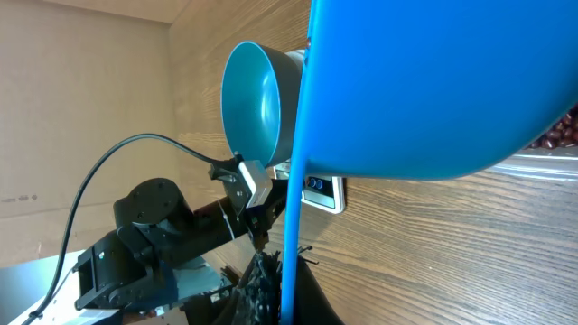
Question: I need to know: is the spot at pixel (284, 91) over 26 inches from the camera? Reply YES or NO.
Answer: NO

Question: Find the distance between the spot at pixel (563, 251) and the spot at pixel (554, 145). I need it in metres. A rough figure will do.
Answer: About 0.09 metres

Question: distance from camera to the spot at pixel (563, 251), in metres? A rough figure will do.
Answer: About 0.21 metres

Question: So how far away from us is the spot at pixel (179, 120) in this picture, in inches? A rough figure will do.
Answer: About 42 inches

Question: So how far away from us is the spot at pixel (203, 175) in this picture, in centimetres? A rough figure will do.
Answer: About 90 centimetres

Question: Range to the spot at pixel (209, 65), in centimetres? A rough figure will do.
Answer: About 77 centimetres

